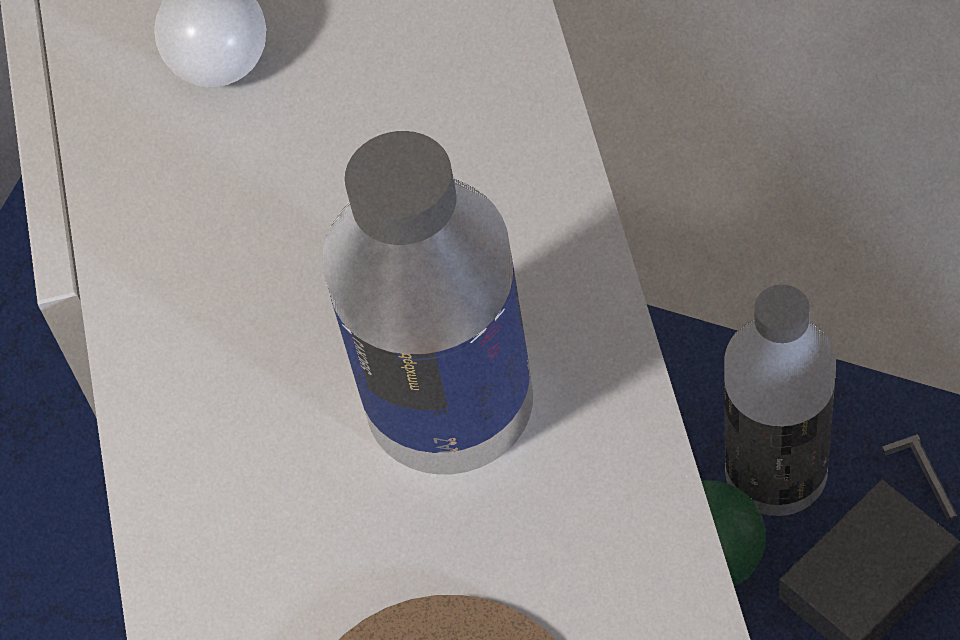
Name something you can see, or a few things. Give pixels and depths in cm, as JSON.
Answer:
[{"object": "ball", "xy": [210, 39], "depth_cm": 75.2}]

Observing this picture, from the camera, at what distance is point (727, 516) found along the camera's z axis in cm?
125.2

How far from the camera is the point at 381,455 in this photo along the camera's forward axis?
696 millimetres

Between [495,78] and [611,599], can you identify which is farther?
[495,78]

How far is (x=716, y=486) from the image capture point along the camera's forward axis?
1268 mm

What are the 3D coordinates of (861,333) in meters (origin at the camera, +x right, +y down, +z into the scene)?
(0.411, 0.015, 2.312)

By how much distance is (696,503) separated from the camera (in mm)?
676

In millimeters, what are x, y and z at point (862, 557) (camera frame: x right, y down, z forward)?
(226, 140, 1269)

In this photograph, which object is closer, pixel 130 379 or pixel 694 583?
pixel 694 583

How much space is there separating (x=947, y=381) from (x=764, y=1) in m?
0.556

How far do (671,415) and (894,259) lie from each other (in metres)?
1.713

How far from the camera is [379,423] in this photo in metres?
0.678

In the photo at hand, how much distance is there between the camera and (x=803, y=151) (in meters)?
2.445

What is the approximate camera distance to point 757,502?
51.65 inches

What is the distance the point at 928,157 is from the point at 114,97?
1.761m

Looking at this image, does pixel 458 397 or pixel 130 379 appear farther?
pixel 130 379

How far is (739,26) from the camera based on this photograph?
2549mm

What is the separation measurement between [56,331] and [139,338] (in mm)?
44
